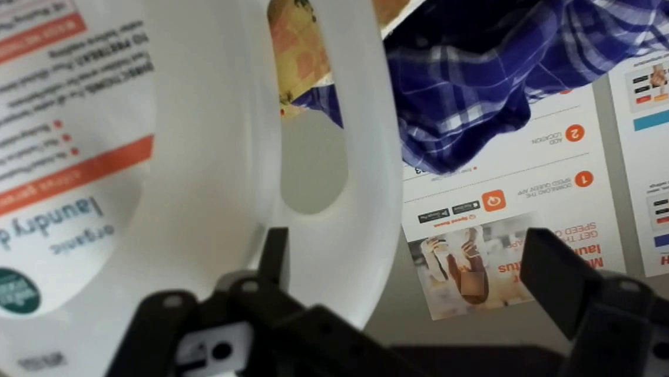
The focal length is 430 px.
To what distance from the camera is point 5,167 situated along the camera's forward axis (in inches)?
5.37

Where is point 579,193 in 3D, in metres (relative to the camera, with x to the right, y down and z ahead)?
(0.478, 0.009, 0.858)

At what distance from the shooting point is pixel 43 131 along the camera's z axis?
13.6 cm

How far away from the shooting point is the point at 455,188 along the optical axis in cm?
89.0

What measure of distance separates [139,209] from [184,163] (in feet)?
0.074

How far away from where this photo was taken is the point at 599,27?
27.9cm

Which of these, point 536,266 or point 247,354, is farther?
point 536,266

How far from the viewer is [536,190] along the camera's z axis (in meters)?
0.868

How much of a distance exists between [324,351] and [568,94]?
0.869 meters

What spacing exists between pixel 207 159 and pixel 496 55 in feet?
0.554

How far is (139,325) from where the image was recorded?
0.097 meters

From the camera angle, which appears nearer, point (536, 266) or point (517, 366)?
point (517, 366)

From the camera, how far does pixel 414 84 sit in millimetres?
282

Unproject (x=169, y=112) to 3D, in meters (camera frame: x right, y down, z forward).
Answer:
(-0.054, -0.025, 0.140)

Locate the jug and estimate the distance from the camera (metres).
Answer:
(201, 128), 0.142 metres

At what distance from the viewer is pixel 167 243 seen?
149 millimetres

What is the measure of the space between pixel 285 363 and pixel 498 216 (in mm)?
872

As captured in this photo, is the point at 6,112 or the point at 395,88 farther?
the point at 395,88
